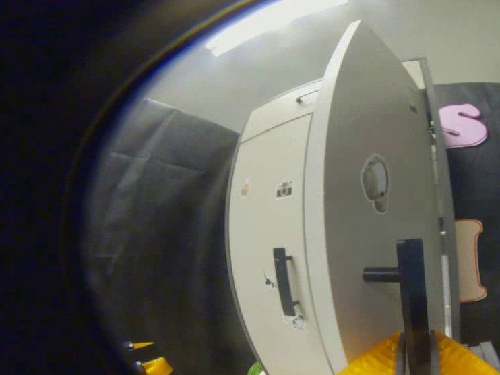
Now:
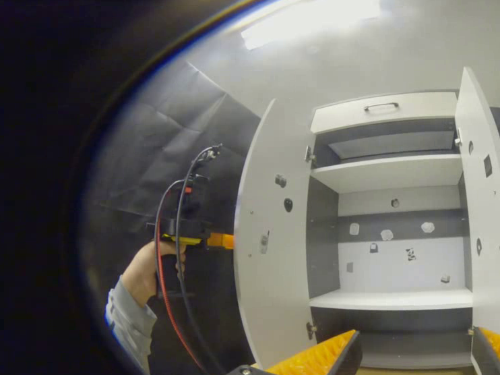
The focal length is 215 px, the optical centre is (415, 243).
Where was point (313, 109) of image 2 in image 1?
[250, 112]
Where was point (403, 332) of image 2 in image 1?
hidden
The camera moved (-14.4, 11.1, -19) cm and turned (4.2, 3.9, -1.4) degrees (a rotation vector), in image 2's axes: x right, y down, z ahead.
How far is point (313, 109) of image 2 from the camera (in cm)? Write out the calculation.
Same point in image 1: (250, 112)
Lens distortion: too large to triangulate
Depth ≈ 56.0 cm
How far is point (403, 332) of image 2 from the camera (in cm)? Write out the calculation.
Same point in image 1: hidden, so can't triangulate
Depth ≈ 91.0 cm
